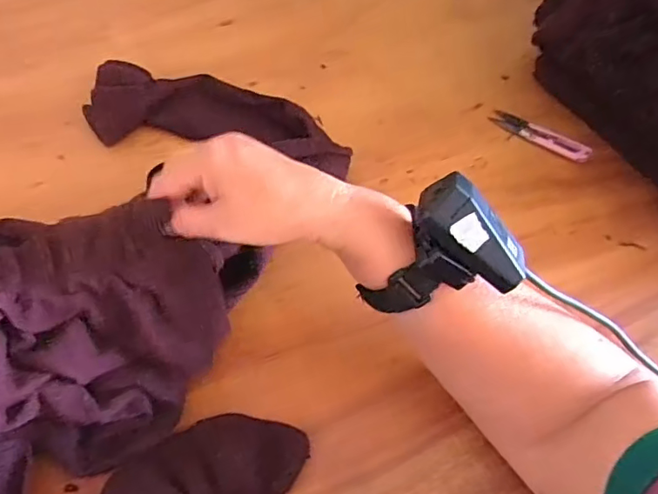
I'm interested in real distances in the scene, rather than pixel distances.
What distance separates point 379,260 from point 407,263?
1.6cm

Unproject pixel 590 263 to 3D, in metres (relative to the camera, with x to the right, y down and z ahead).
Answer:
(0.216, 0.014, 0.443)

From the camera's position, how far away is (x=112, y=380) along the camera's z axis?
12.71 inches

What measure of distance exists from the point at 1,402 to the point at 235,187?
16.9 centimetres

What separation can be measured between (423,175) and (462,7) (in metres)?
0.24

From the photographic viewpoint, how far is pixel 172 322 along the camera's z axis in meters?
0.34

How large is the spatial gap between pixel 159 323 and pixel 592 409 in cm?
25.8

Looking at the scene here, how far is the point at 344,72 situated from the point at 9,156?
12.55 inches

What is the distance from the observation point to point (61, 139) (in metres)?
0.48

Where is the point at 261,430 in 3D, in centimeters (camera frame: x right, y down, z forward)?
(-4.4, 12.0, 35.1)

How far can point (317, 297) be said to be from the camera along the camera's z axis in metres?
0.41

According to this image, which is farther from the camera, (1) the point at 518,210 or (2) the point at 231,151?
(1) the point at 518,210

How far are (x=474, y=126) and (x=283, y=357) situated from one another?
289 millimetres

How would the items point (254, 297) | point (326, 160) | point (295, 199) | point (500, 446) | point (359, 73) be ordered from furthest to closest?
point (359, 73)
point (326, 160)
point (254, 297)
point (500, 446)
point (295, 199)

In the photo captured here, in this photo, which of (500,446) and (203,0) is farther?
(203,0)

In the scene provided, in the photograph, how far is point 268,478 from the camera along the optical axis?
33.3cm

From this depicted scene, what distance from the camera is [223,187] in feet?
1.01

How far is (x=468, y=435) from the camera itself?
361 mm

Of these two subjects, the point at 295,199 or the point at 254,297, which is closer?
the point at 295,199

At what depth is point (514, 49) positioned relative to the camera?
561 mm

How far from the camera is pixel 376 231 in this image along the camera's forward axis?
30.4 centimetres

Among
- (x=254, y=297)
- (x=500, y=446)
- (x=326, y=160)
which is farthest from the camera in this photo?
(x=326, y=160)

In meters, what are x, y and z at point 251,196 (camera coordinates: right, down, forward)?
(-0.044, -0.029, 0.305)
